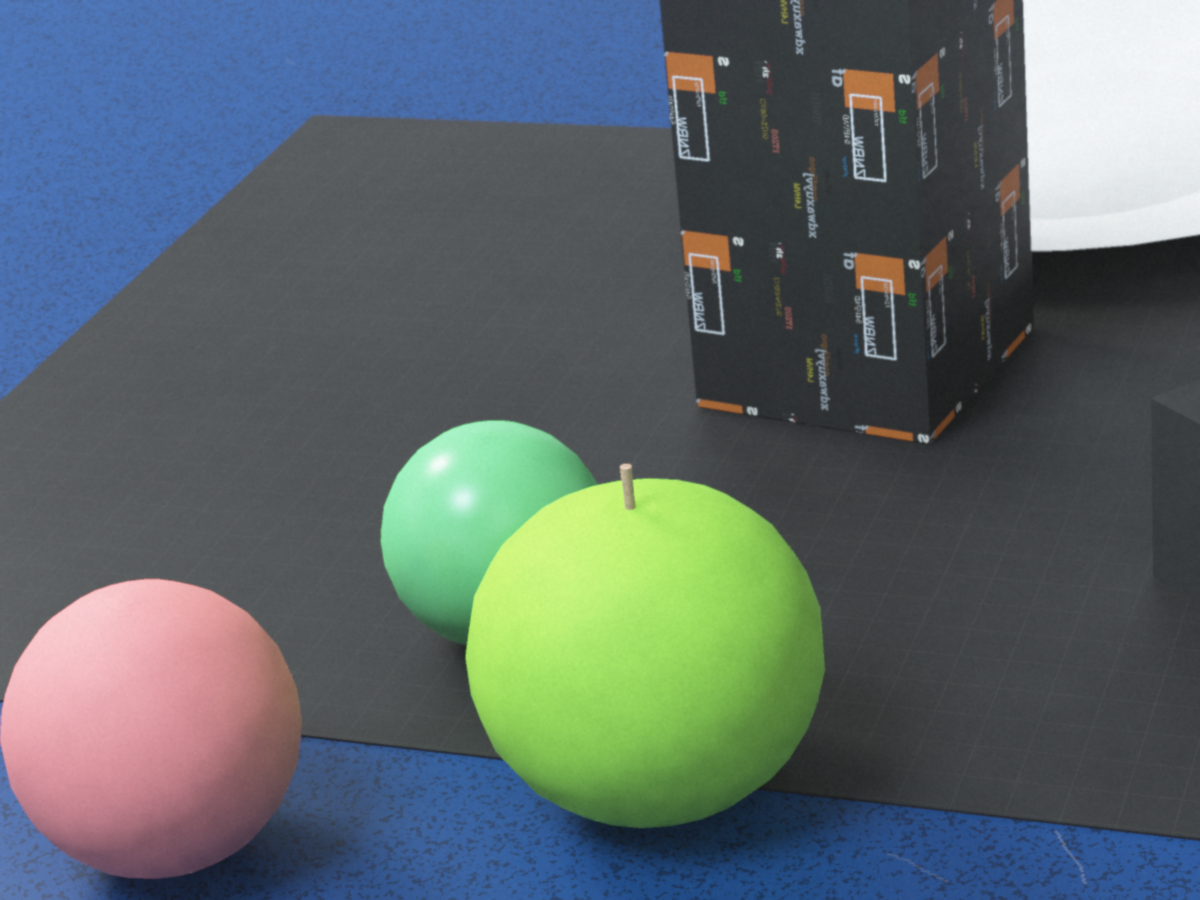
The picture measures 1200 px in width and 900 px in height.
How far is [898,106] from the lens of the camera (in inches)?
30.04

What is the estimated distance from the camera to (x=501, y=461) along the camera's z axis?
27.84 inches

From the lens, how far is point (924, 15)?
759 millimetres

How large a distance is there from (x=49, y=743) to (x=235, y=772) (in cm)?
4.0

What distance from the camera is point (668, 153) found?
39.99 inches

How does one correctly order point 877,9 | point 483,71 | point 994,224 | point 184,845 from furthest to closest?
point 483,71
point 994,224
point 877,9
point 184,845

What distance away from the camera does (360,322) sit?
91.7 centimetres

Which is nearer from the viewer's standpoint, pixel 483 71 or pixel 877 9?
pixel 877 9

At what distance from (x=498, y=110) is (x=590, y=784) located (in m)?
0.48

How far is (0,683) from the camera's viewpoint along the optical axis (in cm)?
74.4

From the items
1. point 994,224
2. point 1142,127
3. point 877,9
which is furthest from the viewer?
point 1142,127

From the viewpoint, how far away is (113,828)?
0.63 metres

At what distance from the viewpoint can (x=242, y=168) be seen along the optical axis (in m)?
1.04

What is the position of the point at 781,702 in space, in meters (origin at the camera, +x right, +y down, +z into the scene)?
(0.039, 0.055, 0.631)

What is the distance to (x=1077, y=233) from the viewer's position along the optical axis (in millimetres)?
891

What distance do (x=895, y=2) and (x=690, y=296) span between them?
115mm

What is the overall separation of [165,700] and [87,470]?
23.1 cm

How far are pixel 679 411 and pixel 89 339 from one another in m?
0.20

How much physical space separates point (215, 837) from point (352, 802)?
0.05 m

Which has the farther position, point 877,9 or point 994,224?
point 994,224

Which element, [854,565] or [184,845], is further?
[854,565]

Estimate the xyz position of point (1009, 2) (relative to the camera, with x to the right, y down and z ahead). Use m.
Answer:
(0.113, -0.124, 0.809)

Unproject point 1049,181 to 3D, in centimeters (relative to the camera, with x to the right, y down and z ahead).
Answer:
(14.6, -8.7, 95.1)
